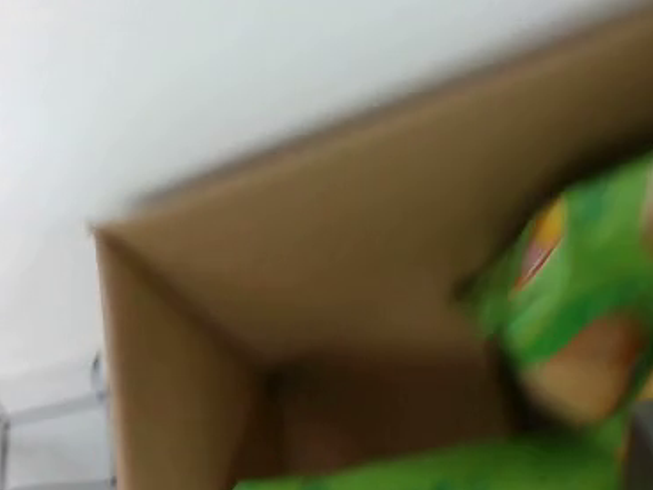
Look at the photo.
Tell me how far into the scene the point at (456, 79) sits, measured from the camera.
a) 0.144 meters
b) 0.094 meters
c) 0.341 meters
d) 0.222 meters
c
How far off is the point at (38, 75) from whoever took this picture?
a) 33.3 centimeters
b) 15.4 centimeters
a
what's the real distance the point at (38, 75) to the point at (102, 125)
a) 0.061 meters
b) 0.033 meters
b
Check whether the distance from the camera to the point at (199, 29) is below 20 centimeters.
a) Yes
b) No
b
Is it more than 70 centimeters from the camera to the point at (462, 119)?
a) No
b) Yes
a
